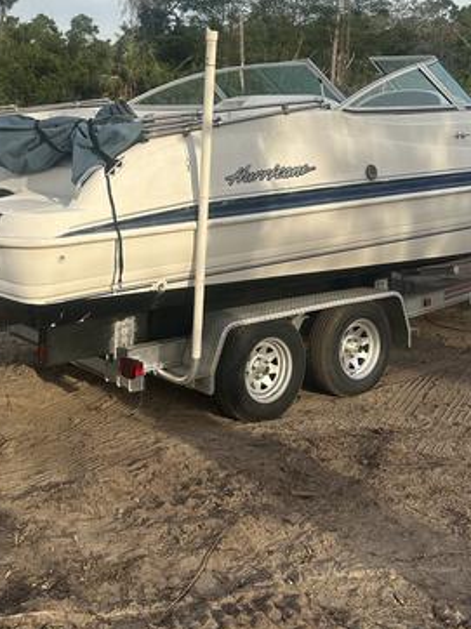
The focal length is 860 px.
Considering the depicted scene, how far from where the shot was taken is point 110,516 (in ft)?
14.3

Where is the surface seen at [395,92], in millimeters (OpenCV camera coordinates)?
(1191, -1654, 6373)

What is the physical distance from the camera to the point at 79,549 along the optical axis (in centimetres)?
400

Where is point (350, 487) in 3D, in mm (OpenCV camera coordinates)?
(599, 905, 4739)

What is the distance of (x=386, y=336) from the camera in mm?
6377

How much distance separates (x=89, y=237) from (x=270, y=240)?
53.6 inches

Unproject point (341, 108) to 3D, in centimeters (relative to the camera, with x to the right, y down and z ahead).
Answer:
(72, -141, 582)

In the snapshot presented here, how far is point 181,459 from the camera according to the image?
16.7 ft

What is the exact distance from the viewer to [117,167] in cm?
464

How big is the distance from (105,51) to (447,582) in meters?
31.4

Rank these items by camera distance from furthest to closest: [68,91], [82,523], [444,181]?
[68,91], [444,181], [82,523]

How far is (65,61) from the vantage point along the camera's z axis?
31409 millimetres

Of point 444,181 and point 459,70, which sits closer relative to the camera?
point 444,181

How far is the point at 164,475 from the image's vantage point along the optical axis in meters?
4.86

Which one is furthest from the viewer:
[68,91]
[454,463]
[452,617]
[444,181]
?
[68,91]

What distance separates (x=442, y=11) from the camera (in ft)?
137

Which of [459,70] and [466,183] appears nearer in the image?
[466,183]

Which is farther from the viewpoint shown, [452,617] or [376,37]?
[376,37]

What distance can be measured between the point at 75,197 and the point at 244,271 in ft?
4.24

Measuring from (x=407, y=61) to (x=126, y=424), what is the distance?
146 inches

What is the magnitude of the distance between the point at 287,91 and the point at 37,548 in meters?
3.87

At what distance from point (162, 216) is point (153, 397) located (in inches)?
71.2

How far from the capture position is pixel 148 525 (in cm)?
427
